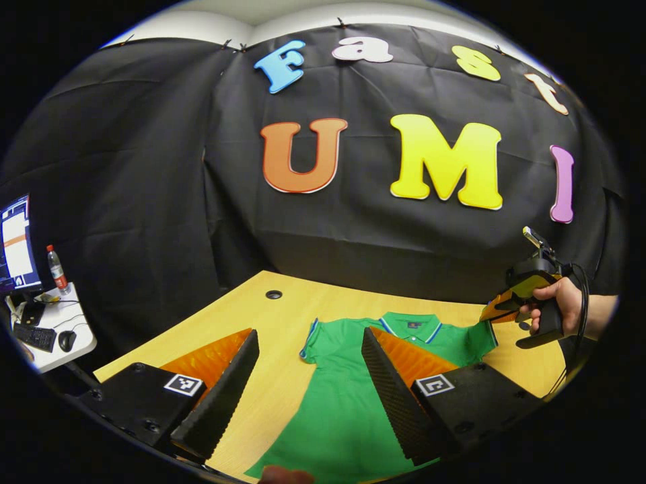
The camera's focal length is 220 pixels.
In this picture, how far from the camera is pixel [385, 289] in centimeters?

69.6 centimetres

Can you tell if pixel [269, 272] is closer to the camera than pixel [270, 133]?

No

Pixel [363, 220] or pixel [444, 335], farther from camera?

Pixel [363, 220]

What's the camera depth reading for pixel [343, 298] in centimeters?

67.1 centimetres

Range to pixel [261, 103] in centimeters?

68.2 centimetres

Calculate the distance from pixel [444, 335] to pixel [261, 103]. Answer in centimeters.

109.8 centimetres

